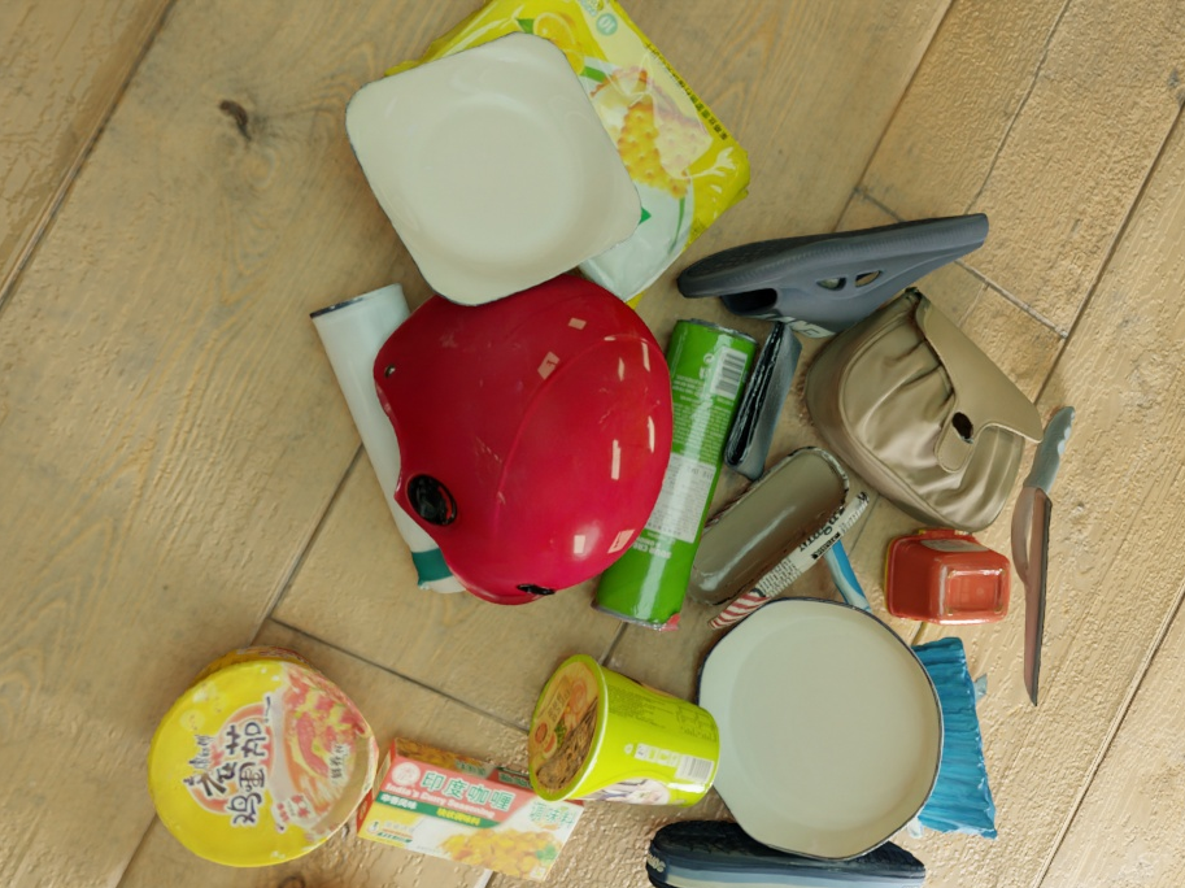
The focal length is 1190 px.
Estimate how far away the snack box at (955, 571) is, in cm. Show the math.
Edge pixels: (885, 577), (1010, 577)
Physical size across the view ≈ 10.7 cm
Apparent size = 1010 - 885 = 125 px
Distance from the camera = focal length * physical size / apparent size = 1190 * 10.7 / 125 = 101.9 cm
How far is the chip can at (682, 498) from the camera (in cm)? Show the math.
Edge pixels: (718, 326), (630, 623)
Physical size across the view ≈ 24.1 cm
Apparent size = sqrt((718 - 630)^2 + (623 - 326)^2) = 310 px
Distance from the camera = focal length * physical size / apparent size = 1190 * 24.1 / 310 = 92.5 cm
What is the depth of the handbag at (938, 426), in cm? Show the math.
Edge pixels: (824, 344), (998, 517)
Physical size across the view ≈ 20.3 cm
Apparent size = sqrt((998 - 824)^2 + (517 - 344)^2) = 245 px
Distance from the camera = focal length * physical size / apparent size = 1190 * 20.3 / 245 = 98.6 cm
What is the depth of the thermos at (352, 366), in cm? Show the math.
Edge pixels: (353, 296), (463, 590)
Physical size across the view ≈ 22.6 cm
Apparent size = sqrt((463 - 353)^2 + (590 - 296)^2) = 314 px
Distance from the camera = focal length * physical size / apparent size = 1190 * 22.6 / 314 = 85.6 cm
